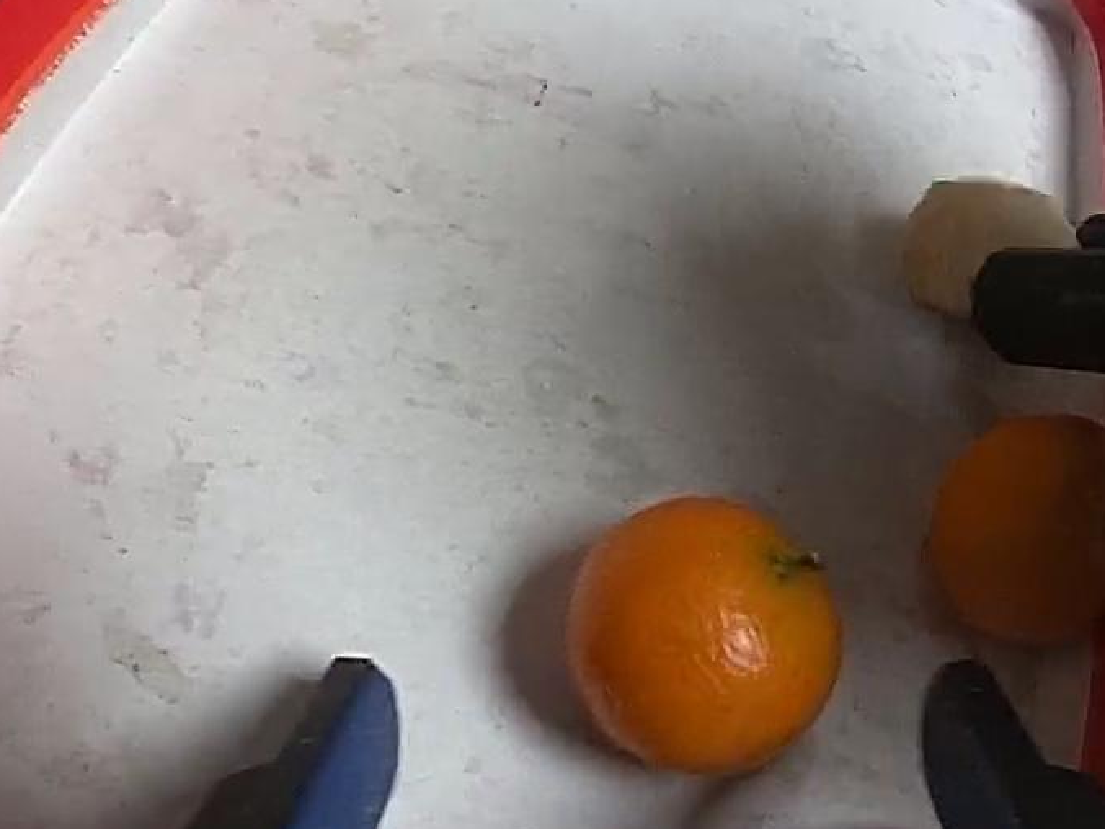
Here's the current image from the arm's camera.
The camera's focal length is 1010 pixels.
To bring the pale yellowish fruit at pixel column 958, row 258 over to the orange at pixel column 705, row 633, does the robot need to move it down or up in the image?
down
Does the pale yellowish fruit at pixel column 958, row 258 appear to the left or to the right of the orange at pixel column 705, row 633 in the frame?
right
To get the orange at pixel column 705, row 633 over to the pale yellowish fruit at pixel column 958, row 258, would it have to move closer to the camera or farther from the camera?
farther
